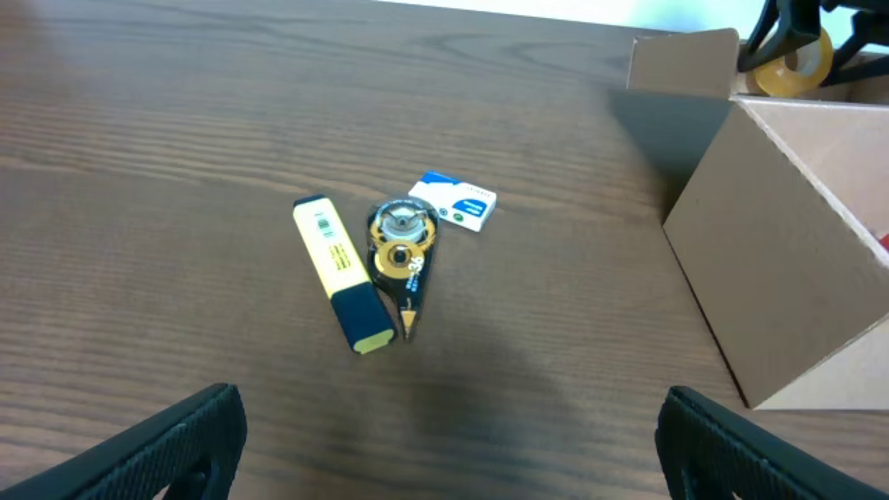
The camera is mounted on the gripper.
**Question:** Trimming one side off the image so that the yellow correction-tape roller stays in, which side goes, the left or right?
**Answer:** left

**Question:** Is the yellow correction-tape roller less or more of a hazard to an arm working on the right side of the view than to one on the left?
**Answer:** more

